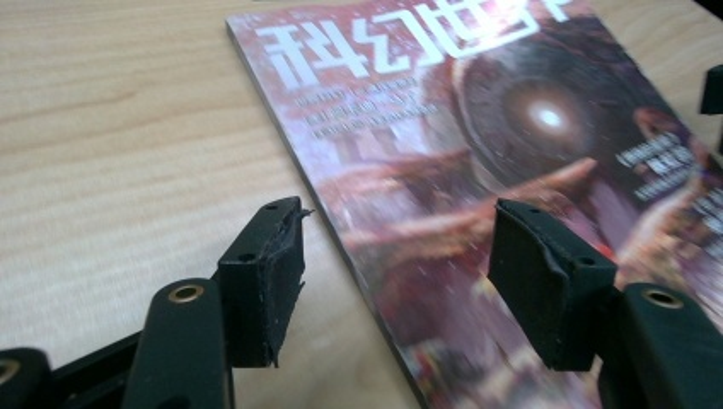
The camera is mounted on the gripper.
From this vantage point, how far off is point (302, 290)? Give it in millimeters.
114 mm from the camera.
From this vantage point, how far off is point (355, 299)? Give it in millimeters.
116 mm from the camera.
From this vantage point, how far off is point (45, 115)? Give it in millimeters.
127 mm from the camera.
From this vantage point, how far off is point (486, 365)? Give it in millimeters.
106 mm from the camera.
